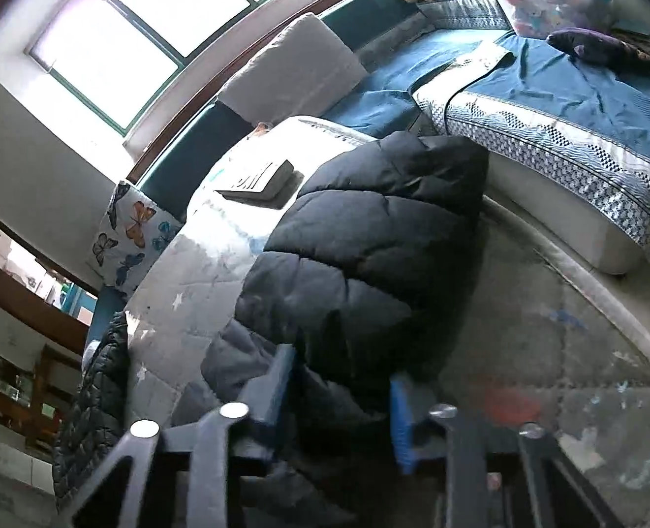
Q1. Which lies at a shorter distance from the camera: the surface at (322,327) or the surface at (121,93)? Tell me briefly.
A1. Closer: the surface at (322,327)

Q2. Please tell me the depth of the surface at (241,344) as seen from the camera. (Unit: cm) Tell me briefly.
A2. 13 cm from the camera.

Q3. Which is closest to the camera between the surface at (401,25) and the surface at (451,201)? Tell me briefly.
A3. The surface at (451,201), it seems.

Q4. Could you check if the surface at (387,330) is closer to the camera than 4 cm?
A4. No

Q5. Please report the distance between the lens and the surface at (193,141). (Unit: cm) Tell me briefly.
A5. Around 115 cm.

